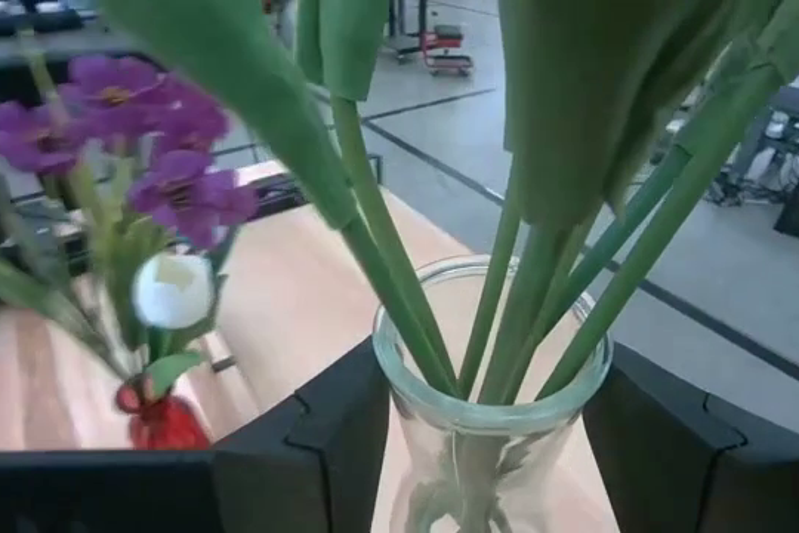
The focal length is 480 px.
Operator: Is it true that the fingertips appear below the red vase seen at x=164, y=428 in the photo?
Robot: no
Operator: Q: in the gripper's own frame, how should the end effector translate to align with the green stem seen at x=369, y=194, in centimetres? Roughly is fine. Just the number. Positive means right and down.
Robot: -2, -4
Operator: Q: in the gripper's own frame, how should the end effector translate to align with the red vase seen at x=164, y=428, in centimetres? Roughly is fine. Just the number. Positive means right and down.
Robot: -21, 17
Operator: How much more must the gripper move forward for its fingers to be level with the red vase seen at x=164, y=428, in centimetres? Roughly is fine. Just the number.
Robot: 18
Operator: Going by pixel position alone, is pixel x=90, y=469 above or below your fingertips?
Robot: below
